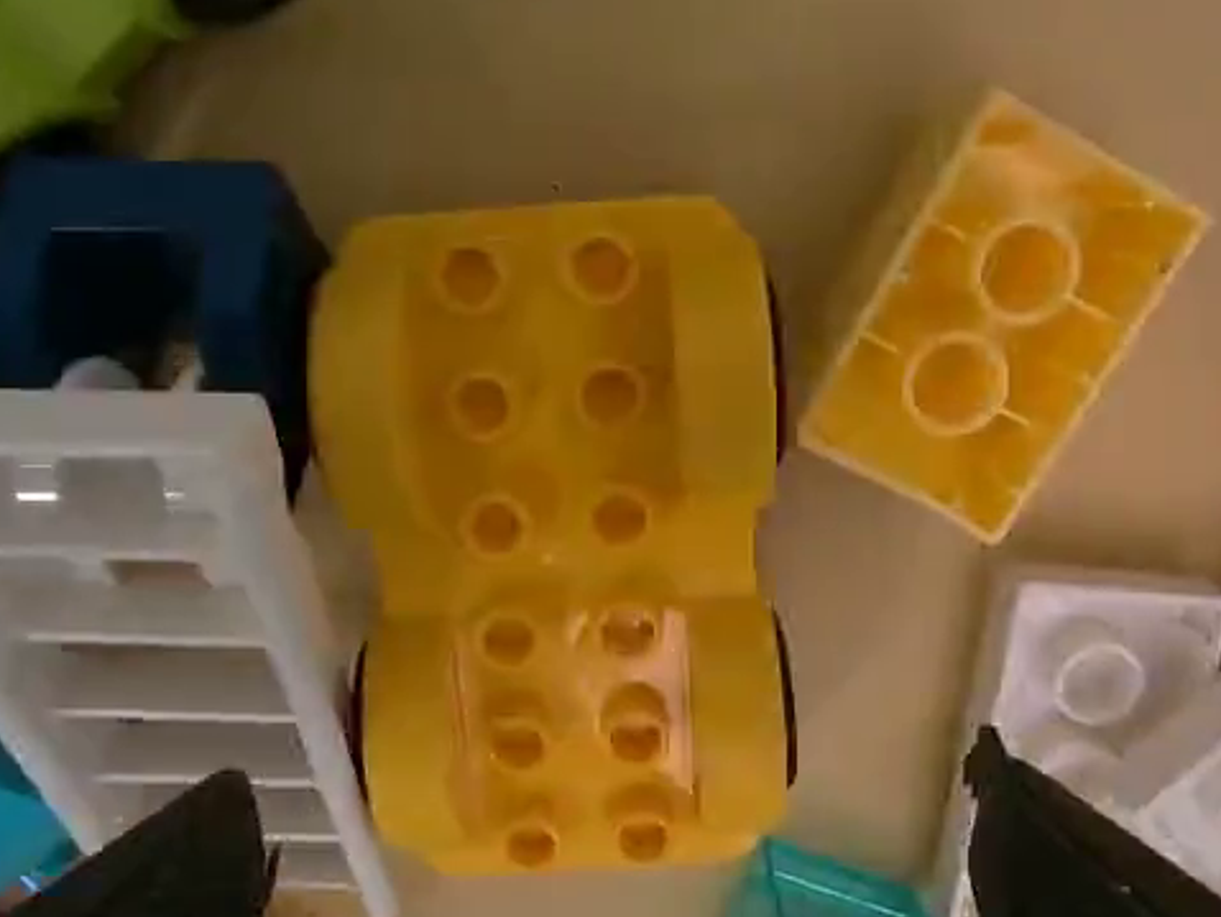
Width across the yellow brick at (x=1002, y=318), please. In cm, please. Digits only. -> 3
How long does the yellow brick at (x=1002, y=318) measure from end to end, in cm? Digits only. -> 5
